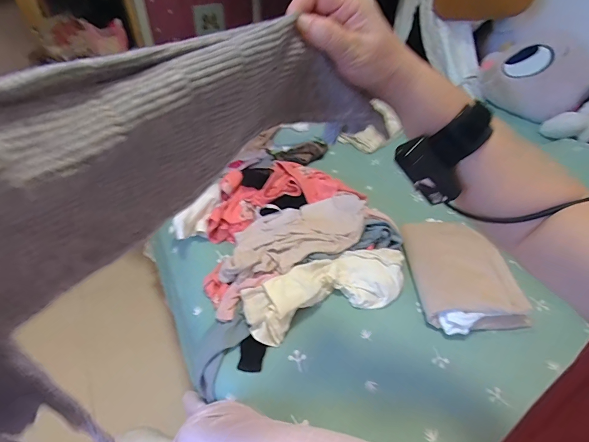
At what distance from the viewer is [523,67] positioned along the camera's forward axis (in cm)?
119.8

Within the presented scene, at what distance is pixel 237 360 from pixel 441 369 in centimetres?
38.9

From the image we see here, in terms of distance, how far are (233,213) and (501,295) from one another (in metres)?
0.598

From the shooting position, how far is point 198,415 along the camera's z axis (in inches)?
23.69

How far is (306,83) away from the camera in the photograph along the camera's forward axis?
307 mm

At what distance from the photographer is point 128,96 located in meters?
0.179

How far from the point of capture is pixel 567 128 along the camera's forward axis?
1.181 metres

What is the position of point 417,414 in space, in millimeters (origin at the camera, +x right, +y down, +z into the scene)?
(217, 339, 617)

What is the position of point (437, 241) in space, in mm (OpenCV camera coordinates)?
(323, 47, 794)

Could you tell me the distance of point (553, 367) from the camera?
2.227 feet

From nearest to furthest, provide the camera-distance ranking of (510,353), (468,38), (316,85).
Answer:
(316,85) → (510,353) → (468,38)

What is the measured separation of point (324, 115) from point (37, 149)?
0.231 metres

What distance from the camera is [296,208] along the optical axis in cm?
87.5

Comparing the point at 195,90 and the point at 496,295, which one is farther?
the point at 496,295

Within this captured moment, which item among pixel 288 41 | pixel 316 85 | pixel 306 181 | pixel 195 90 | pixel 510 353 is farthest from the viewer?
pixel 306 181

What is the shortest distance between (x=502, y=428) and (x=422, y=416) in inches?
5.16

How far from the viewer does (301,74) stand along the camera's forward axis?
299 mm

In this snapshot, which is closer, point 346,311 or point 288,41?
point 288,41

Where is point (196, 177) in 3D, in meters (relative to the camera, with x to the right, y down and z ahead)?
(-0.068, -0.030, 0.245)

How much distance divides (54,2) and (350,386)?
2330 mm

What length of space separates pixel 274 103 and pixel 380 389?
0.561 metres

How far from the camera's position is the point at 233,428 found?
0.529 m
